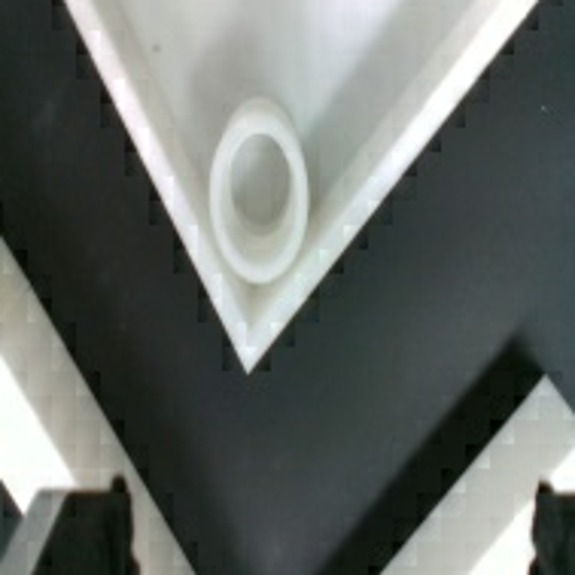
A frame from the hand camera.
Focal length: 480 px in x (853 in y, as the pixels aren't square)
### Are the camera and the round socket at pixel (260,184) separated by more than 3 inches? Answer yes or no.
Yes

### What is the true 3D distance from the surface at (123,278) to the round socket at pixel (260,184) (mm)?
58 millimetres

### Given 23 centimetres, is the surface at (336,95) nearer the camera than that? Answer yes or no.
Yes

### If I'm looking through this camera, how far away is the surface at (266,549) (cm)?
21.1 centimetres

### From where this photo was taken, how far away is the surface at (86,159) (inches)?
7.2 inches

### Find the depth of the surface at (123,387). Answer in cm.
19.8 centimetres

